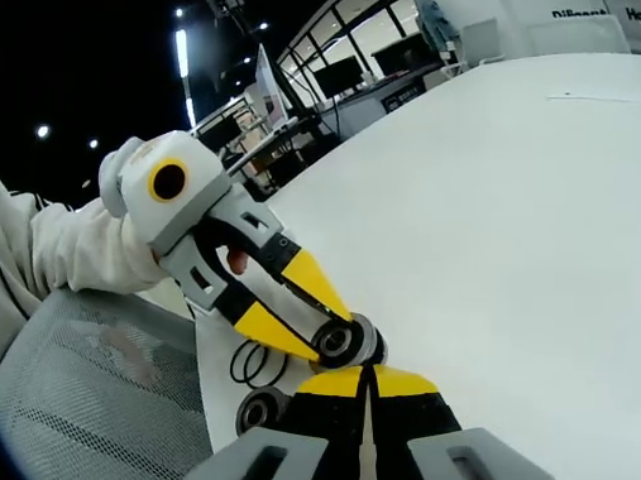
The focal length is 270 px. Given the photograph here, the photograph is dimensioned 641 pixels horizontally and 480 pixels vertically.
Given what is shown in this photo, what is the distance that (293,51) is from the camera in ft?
12.53

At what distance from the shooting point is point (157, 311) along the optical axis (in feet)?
0.99

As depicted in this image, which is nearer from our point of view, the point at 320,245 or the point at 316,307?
the point at 316,307

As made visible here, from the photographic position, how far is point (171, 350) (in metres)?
0.27

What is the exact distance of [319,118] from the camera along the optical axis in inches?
30.89

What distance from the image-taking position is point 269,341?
0.443 ft

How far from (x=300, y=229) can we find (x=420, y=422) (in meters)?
0.29

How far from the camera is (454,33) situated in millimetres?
1531

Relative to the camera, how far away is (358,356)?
4.82 inches

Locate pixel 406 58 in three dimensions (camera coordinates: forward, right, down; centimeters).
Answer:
(197.6, 72.8, -169.0)

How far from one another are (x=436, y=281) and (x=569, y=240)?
0.09 m

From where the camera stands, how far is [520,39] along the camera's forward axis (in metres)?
1.11

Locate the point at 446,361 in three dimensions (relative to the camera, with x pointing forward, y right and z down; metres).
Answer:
(0.109, 0.059, 0.059)

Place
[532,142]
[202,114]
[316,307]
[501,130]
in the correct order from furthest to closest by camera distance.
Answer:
[202,114] > [501,130] > [532,142] > [316,307]

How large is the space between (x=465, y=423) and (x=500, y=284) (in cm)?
7.8

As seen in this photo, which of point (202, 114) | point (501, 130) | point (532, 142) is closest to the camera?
point (532, 142)

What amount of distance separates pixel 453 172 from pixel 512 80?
0.44 metres

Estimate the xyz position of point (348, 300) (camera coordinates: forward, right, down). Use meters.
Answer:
(0.188, 0.019, 0.043)

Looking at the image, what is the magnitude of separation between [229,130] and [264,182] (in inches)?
35.97

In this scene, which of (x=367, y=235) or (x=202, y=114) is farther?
(x=202, y=114)

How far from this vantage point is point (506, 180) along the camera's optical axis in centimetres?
18.3

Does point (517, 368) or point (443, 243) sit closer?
point (517, 368)

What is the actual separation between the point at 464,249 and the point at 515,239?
0.04 meters
